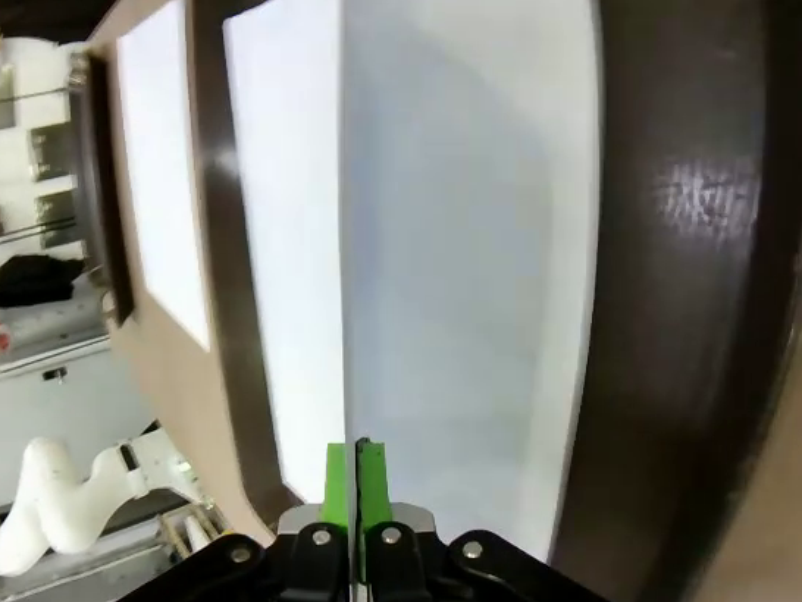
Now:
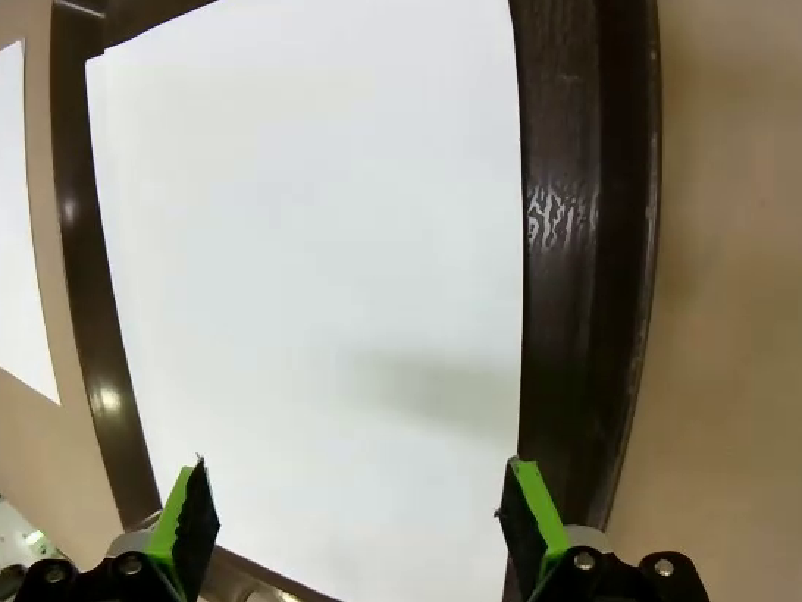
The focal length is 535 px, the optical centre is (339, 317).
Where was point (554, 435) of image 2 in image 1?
[651, 509]
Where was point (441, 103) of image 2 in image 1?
[562, 81]
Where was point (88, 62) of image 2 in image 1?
[225, 22]
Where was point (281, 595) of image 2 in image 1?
hidden
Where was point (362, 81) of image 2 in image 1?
[477, 51]
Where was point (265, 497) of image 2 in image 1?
hidden
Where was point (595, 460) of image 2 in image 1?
[689, 550]
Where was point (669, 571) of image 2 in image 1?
on the gripper
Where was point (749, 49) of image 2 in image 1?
out of view
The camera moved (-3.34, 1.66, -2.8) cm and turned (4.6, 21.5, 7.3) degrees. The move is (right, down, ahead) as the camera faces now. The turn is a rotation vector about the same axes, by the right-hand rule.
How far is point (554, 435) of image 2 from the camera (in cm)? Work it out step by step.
In image 1: (651, 509)
Lens distortion: too large to triangulate
Depth by eye ≈ 18.1 cm
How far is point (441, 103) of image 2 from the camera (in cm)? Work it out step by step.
In image 1: (562, 81)
Lens distortion: too large to triangulate
Depth by eye ≈ 17.0 cm
